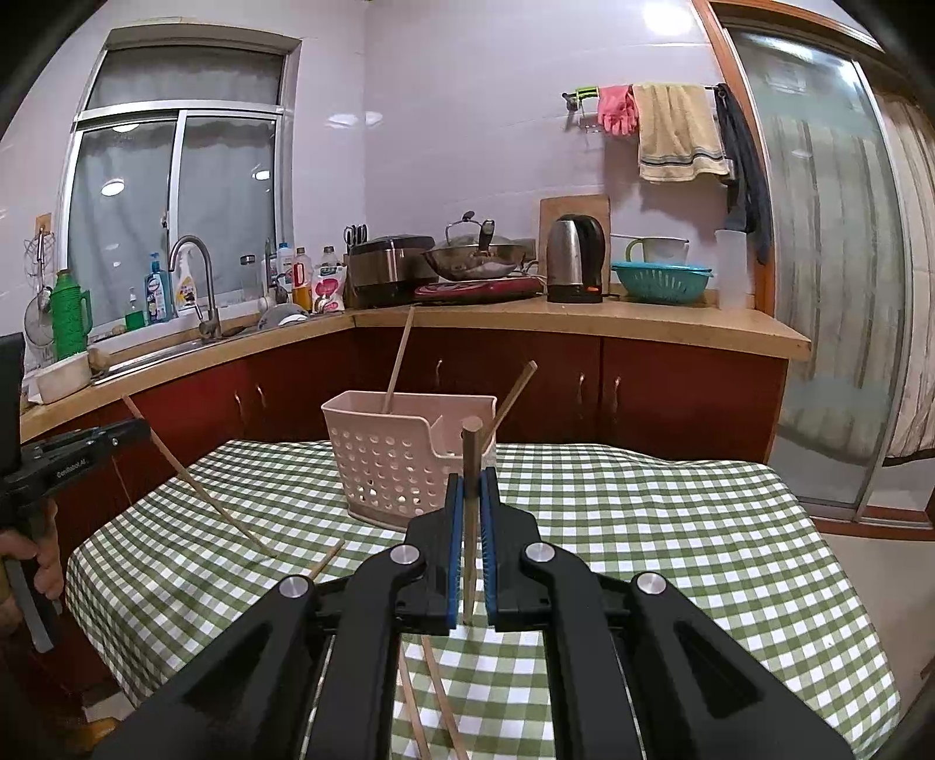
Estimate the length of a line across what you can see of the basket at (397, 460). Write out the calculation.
Actual size: about 15.2 cm
Edge pixels: (404, 527), (409, 393)
Apparent size = sqrt((409 - 404)^2 + (527 - 393)^2) = 134 px
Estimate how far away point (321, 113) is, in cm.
125.2
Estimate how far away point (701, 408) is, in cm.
56.7
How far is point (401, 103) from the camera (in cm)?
131.1
